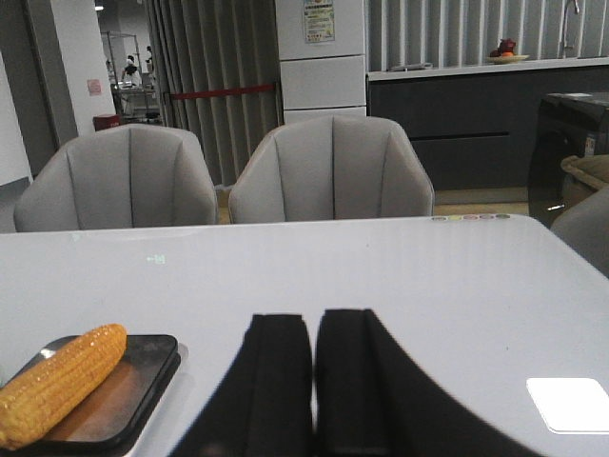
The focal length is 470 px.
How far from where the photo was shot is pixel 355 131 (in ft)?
3.866

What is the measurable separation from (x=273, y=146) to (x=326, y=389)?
3.692ft

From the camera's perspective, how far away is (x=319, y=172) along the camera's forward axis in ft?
3.942

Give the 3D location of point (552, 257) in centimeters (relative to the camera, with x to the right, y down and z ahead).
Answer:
(36.2, 5.8, 68.1)

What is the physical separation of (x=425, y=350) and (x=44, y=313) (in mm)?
490

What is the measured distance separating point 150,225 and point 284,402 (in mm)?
1219

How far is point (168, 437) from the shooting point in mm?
396

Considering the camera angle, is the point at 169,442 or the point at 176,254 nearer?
the point at 169,442

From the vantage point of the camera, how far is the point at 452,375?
448 mm

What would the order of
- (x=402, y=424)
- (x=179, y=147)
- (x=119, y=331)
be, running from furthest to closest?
(x=179, y=147)
(x=119, y=331)
(x=402, y=424)

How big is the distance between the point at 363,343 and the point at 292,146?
1116mm

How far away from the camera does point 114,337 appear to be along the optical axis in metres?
0.420

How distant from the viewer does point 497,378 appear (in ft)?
1.445

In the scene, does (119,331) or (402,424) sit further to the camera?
(119,331)

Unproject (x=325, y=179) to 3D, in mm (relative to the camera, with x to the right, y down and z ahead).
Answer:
(63, -98, 1204)

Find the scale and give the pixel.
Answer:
(143, 391)

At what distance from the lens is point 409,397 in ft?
0.259

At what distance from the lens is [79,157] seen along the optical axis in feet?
3.996
